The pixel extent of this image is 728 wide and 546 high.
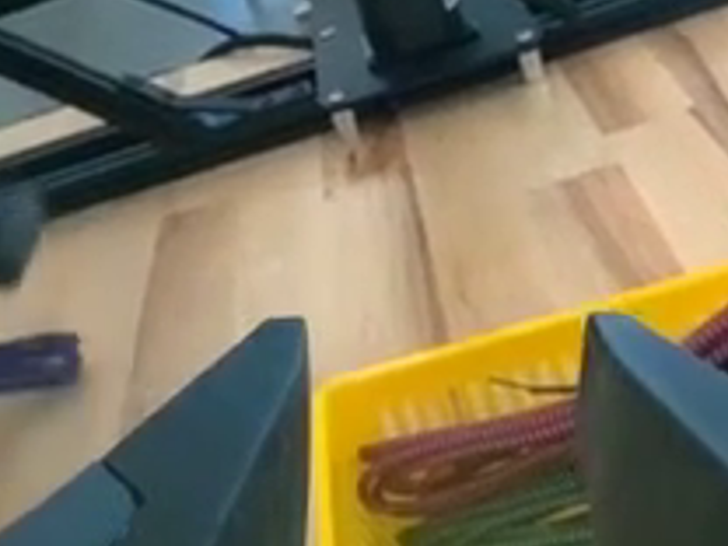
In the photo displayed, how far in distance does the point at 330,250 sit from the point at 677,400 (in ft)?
1.449

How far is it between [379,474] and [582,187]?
0.227 meters

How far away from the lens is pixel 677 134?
0.519 m

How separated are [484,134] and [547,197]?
0.083 m

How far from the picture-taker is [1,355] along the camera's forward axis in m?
0.513

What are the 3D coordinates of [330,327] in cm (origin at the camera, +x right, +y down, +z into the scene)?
(-1.4, 2.1, 47.4)

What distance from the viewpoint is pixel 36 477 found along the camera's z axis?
451 mm

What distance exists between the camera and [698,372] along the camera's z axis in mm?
93

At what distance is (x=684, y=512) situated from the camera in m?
0.084

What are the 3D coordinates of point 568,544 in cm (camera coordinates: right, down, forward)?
(5.1, 6.6, 28.9)

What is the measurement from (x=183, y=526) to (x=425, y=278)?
41.8cm

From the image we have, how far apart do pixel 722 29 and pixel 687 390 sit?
54.9cm

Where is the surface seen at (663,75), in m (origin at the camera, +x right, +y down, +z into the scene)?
(0.151, -0.100, 0.569)

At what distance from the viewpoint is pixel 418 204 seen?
0.537 m

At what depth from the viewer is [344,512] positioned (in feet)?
1.015

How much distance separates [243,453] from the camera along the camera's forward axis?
0.248 ft

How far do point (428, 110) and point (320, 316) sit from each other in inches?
7.24

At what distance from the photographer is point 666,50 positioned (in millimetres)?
591
